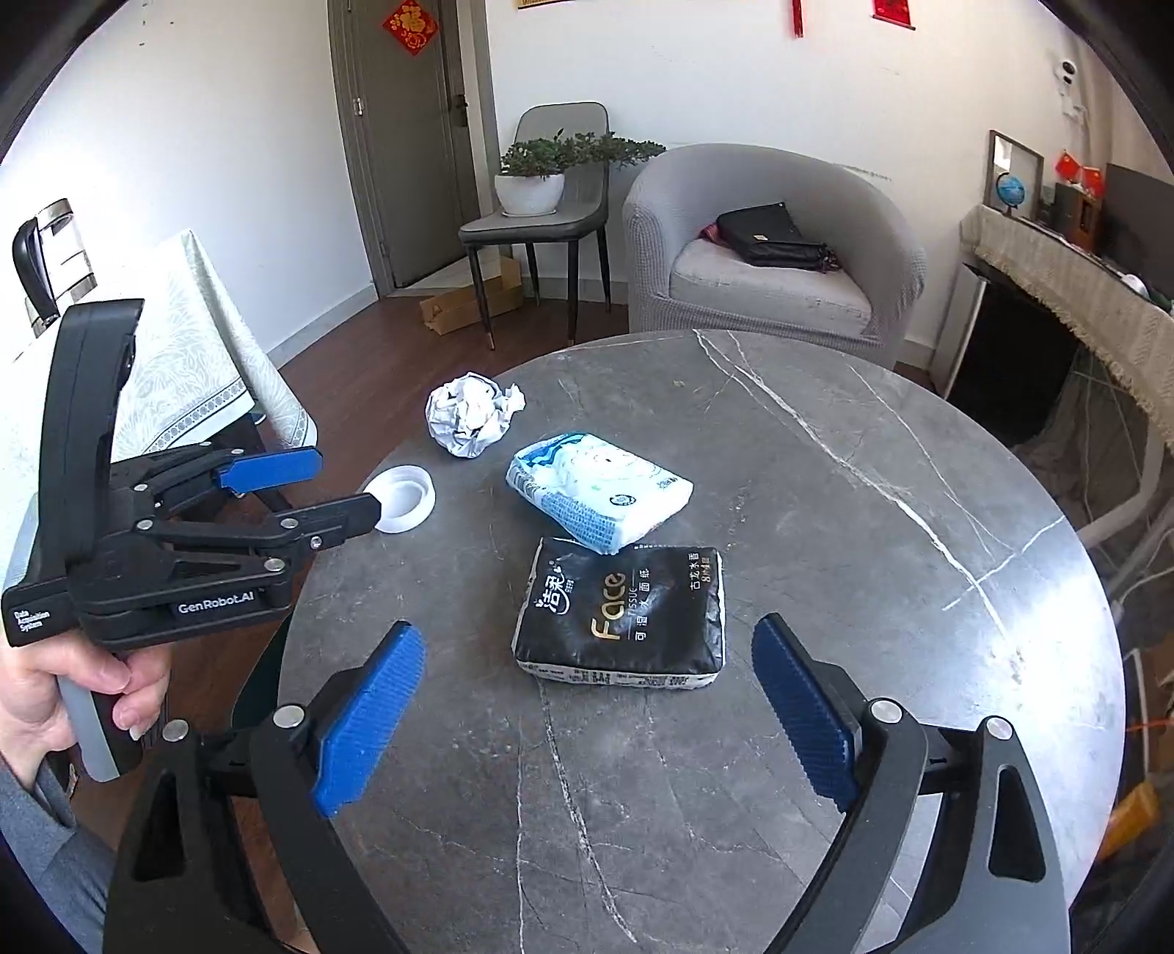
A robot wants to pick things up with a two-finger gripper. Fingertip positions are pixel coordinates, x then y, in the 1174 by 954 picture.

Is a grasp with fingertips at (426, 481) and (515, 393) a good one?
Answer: Yes

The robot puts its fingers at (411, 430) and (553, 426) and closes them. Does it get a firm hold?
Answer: Yes

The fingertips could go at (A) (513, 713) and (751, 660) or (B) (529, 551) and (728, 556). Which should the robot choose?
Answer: B

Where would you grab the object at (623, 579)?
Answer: [[504, 564], [707, 534]]

